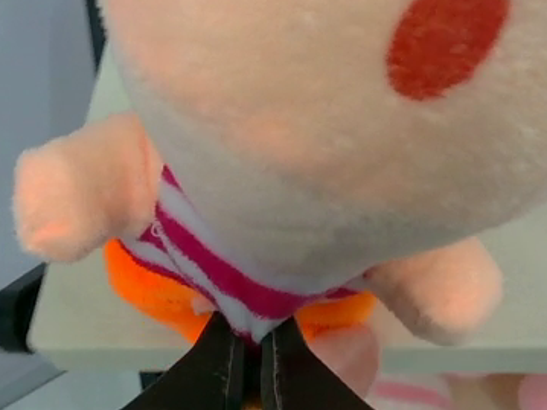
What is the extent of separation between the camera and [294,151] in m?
0.07

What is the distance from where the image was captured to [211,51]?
66 millimetres

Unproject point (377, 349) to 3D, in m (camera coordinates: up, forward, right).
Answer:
(-0.039, 0.161, 0.028)

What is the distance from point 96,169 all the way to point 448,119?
0.207 feet

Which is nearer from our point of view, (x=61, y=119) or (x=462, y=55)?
(x=462, y=55)

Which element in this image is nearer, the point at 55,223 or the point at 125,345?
the point at 55,223

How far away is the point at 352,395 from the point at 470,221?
1.17 inches

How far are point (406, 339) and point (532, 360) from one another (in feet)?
0.12

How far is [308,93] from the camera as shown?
0.222 ft

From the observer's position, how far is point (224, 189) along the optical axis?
0.08 m

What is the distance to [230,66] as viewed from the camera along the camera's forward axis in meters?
0.07

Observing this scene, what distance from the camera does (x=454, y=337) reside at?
120mm

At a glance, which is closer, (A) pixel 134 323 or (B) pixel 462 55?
(B) pixel 462 55

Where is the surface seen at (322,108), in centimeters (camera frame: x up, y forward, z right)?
(1.1, 6.9, 0.5)

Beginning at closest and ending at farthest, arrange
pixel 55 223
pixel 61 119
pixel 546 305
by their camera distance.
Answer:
pixel 55 223 → pixel 546 305 → pixel 61 119

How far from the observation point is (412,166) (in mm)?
73

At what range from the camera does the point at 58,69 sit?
0.42 m

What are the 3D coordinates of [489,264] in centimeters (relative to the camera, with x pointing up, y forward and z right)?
(-1.2, 12.4, 4.5)

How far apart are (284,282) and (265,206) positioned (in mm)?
23

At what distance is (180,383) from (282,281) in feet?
0.07

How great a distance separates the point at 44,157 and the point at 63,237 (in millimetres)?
15

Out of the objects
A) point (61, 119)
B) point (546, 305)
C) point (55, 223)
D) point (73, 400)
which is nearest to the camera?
point (55, 223)

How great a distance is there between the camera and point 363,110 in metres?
0.07
